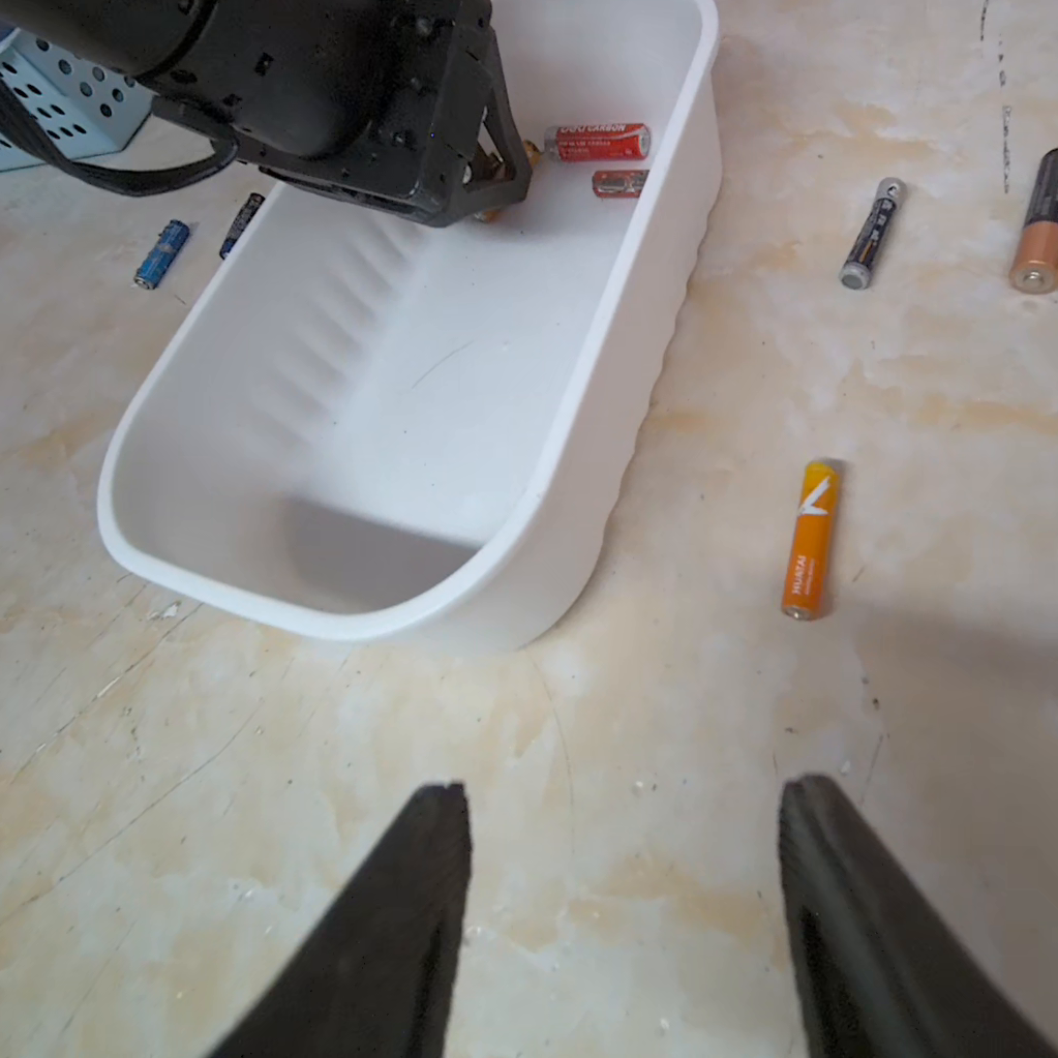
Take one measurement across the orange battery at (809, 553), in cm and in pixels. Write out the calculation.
Real size: about 4.5 cm
Edge pixels: (799, 618), (824, 460)
Size in pixels = sqrt((824 - 799)^2 + (618 - 460)^2) = 160 px
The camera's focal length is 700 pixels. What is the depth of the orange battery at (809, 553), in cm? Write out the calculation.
Distance from the camera = focal length * real size / size in pixels = 700 * 4.5 / 160 = 19.7 cm
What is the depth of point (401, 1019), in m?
0.076
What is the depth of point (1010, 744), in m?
0.167
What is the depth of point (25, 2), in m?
0.148
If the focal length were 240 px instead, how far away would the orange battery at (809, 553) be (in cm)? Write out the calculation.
Distance from the camera = focal length * real size / size in pixels = 240 * 4.5 / 160 = 6.8 cm
